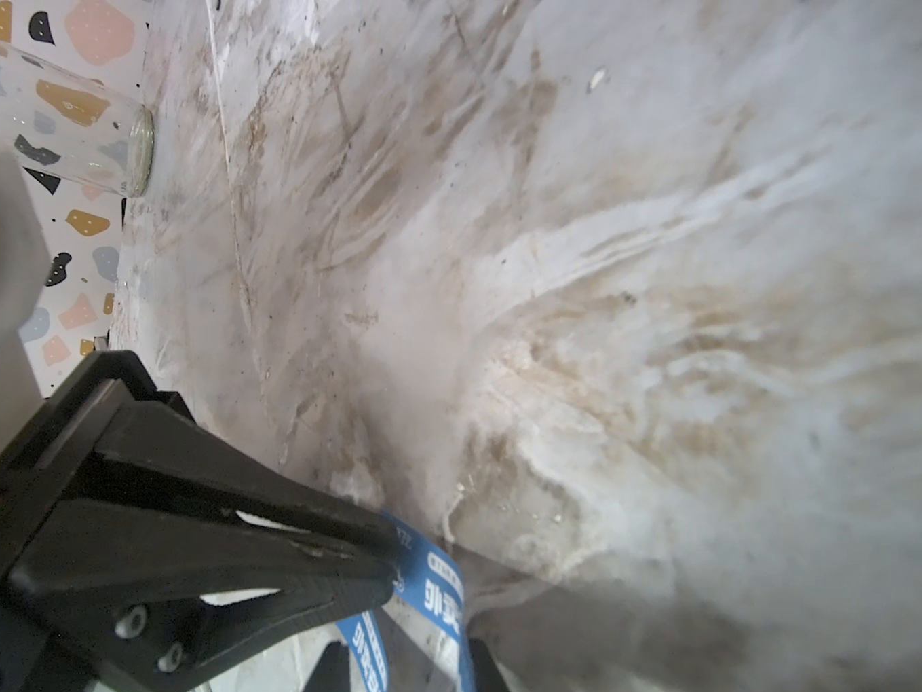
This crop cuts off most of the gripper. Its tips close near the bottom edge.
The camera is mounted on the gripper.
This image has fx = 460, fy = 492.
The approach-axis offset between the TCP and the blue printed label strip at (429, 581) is 0.023 m.
